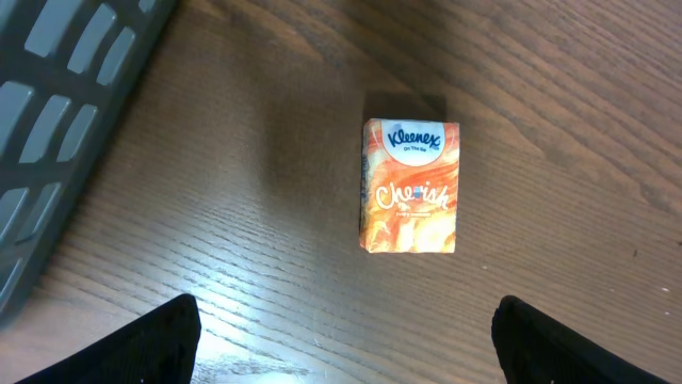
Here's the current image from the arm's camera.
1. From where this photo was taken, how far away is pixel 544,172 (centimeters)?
23.5 cm
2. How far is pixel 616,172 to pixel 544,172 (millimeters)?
57 mm
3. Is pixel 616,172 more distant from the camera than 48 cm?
no
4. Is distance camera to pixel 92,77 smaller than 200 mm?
yes
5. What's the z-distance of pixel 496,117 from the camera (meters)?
0.228 m
